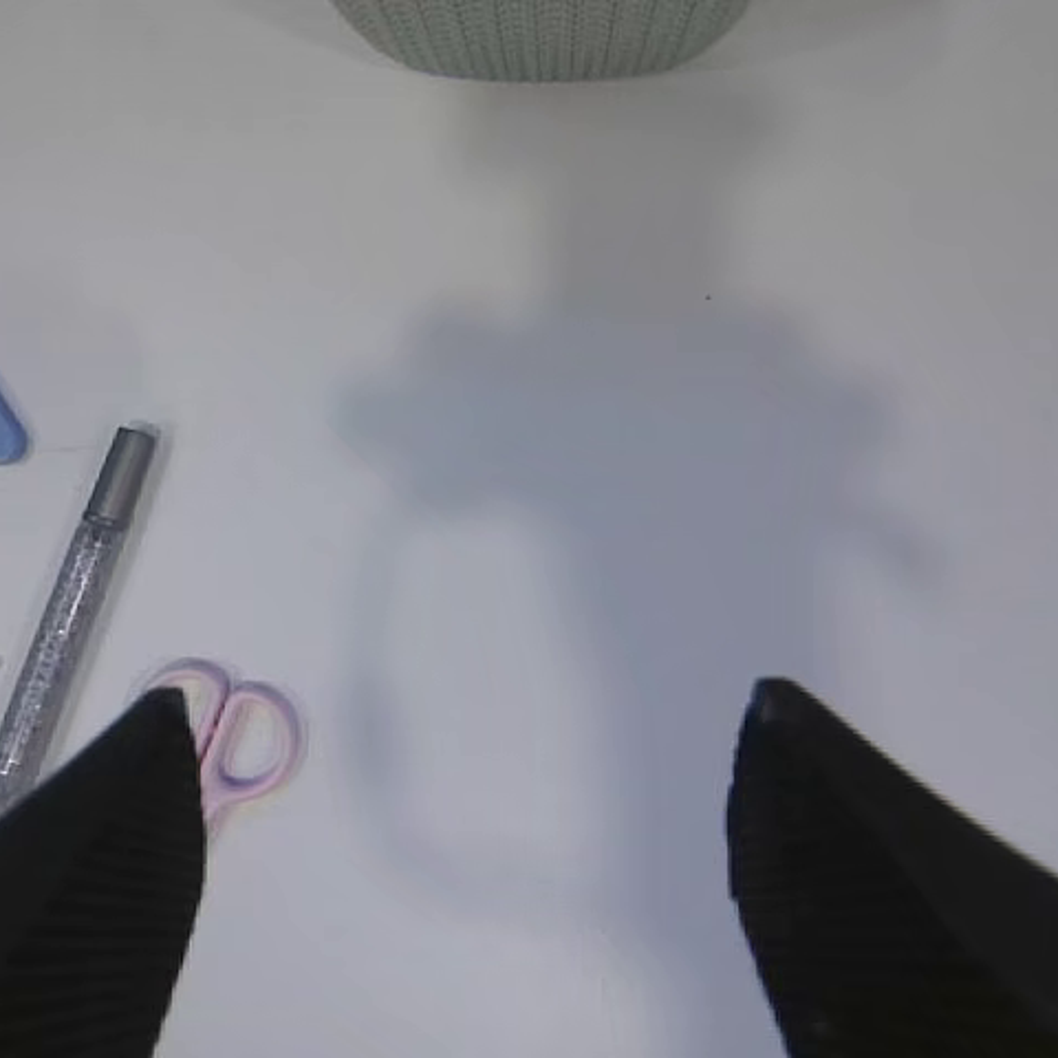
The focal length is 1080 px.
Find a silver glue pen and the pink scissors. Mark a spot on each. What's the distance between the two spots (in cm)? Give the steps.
Silver glue pen: at (80, 589), depth ≈ 34.6 cm
Pink scissors: at (223, 706), depth ≈ 34.4 cm
Difference in the image plane ≈ 5.9 cm
Depth difference = 34.6 - 34.4 = 0.2 cm
Distance = √(difference in the image plane² + depth difference²) = √(5.9² + 0.2²) = 5.9 cm
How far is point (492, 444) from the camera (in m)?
0.350
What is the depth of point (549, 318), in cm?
35.4
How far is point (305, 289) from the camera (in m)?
0.362
